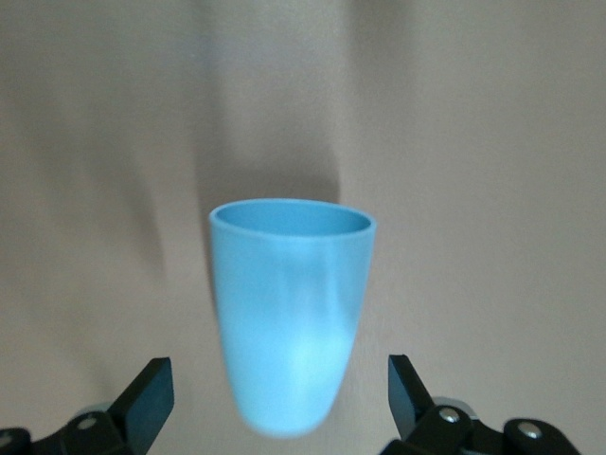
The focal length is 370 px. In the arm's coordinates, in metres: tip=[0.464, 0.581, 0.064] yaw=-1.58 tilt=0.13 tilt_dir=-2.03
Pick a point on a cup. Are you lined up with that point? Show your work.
Cup: at (289, 303)
Going straight down, the gripper lands at: (279, 345)
Offset right in the picture ≈ 0.005 m
Offset up in the picture ≈ 0.022 m
Picture right, in the arm's axes = (cos(yaw), sin(yaw)) = (cos(-1.58), sin(-1.58)) = (-0.009, -1.000)
Picture up, in the arm's axes = (-sin(yaw), cos(yaw)) = (1.000, -0.009)
Move = offset right · picture right + offset up · picture up = 0.005 · (-0.009, -1.000) + 0.022 · (1.000, -0.009) = (0.022, -0.005) m
Target = tip + move = (0.464, 0.581) + (0.022, -0.005) = (0.486, 0.576) m
Length of the move = √(0.022² + (-0.005)²) = 0.023 m
Lined up (within 0.02 m)? 0.023 ≥ 0.02, so no
